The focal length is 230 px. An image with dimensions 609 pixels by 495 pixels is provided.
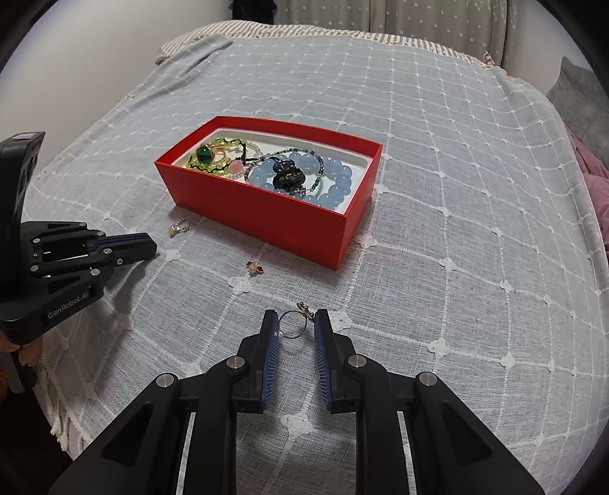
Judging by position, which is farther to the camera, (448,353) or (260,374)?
(448,353)

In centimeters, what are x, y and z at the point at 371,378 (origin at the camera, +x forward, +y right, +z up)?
(6.7, 2.4, -4.0)

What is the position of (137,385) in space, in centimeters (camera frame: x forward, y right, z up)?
(11.6, -11.2, -9.1)

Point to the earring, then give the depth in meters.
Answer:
(176, 227), 0.198 meters

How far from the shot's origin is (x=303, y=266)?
17.2 centimetres

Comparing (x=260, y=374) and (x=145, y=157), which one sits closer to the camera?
(x=260, y=374)

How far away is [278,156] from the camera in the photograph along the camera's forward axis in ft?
0.596

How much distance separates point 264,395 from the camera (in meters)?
0.067

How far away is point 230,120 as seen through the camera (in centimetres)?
21.5

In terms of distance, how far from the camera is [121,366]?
0.123 m

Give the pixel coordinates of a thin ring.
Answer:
(292, 324)

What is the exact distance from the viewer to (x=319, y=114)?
1.085 feet

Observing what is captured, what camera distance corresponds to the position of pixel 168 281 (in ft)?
0.544

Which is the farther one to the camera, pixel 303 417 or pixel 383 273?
pixel 383 273

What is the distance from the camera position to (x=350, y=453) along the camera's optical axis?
96 millimetres

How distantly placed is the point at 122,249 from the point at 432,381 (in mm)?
207

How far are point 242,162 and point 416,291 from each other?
0.174 metres

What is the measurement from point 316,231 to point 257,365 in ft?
0.299

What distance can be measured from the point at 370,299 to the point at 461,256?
102 mm
